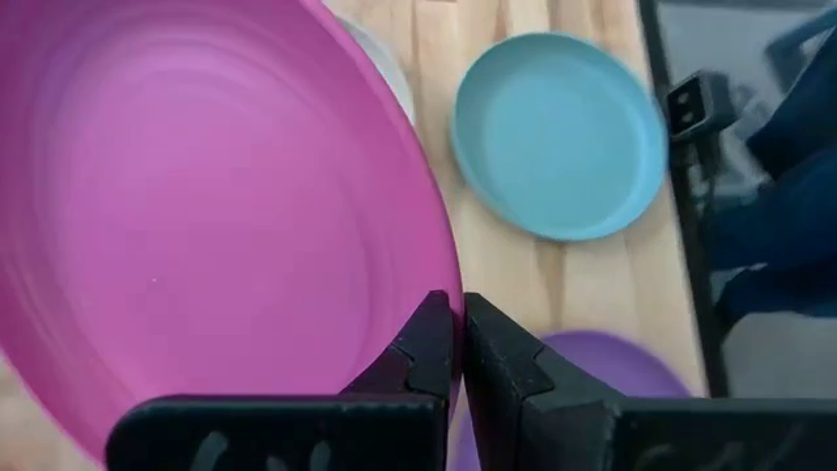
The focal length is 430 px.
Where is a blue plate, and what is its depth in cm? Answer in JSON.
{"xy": [559, 136], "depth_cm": 37.2}
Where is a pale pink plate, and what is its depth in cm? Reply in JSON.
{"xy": [228, 241], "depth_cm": 14.2}
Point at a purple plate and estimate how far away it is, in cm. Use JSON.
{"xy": [606, 355], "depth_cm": 32.7}
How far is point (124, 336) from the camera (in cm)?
16.3
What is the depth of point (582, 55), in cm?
38.6
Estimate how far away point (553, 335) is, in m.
0.33
